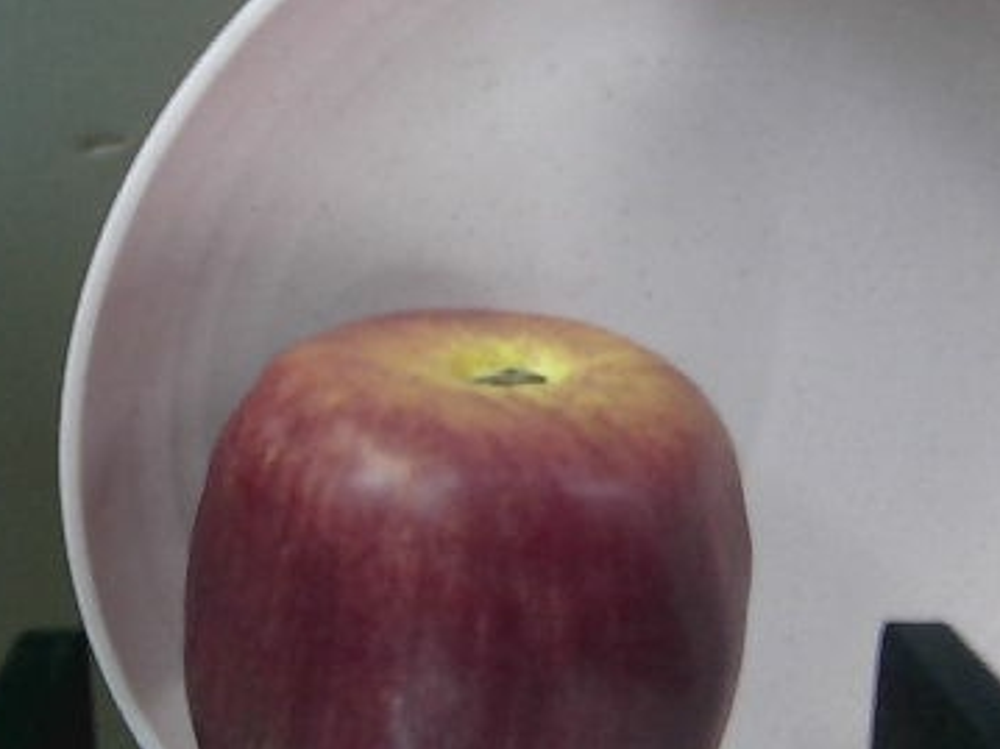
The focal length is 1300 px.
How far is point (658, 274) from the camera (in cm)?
20.6
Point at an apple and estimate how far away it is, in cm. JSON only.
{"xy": [469, 549], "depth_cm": 14.3}
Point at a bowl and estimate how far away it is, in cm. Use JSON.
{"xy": [828, 82], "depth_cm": 19.7}
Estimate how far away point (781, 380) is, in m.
0.213
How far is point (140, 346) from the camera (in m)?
0.189
